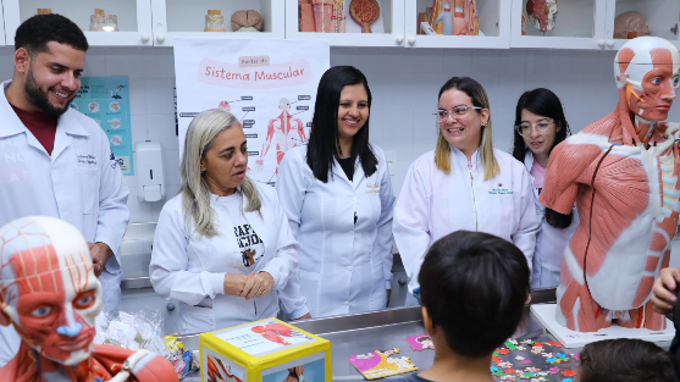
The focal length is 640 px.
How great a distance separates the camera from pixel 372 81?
11.2ft

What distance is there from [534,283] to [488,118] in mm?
697

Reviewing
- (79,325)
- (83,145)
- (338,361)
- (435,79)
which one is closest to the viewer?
(79,325)

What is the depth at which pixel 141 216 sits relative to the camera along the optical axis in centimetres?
314

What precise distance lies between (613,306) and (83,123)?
5.90 feet

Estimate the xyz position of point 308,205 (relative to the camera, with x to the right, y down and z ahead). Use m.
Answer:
(-0.12, 0.06, 2.48)

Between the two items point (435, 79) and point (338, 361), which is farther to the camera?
point (435, 79)

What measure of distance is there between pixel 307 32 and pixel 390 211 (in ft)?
2.92

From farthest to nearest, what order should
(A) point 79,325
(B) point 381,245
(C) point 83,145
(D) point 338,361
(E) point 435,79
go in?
(E) point 435,79, (B) point 381,245, (C) point 83,145, (D) point 338,361, (A) point 79,325

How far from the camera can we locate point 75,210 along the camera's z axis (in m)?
2.16

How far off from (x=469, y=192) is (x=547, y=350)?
736mm

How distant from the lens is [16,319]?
0.79 m

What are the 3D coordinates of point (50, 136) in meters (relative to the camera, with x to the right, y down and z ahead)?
(-0.95, -0.18, 2.16)

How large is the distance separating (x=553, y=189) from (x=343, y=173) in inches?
34.7

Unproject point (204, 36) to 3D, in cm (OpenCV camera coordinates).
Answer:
(-57, -66, 277)

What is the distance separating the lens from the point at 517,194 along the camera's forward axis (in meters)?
2.32

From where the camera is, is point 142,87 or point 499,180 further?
point 142,87

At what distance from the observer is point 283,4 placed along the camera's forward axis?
9.15 feet

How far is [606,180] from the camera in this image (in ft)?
5.55

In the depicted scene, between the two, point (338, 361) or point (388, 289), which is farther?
point (388, 289)

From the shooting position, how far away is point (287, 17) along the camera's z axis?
2802 millimetres

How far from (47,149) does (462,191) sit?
1400 mm

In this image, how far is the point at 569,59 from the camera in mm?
3762
